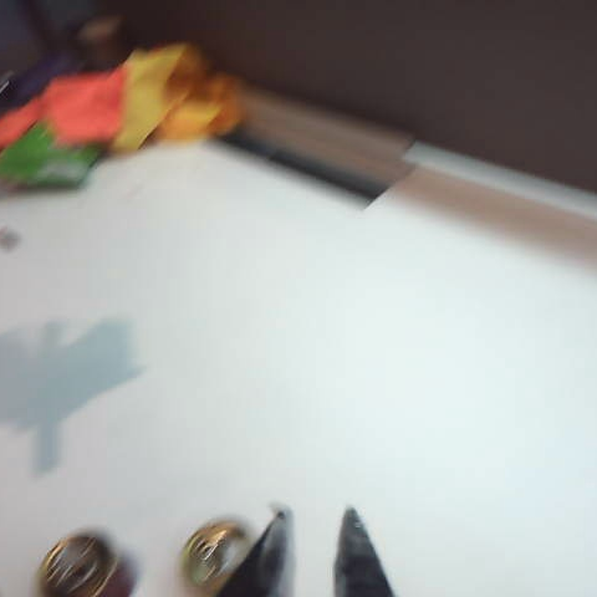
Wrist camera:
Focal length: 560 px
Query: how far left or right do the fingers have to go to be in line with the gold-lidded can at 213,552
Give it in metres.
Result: 0.106 m to the left.
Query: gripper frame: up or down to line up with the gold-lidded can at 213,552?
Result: Down.
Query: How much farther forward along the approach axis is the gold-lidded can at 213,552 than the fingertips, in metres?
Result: 0.180 m.
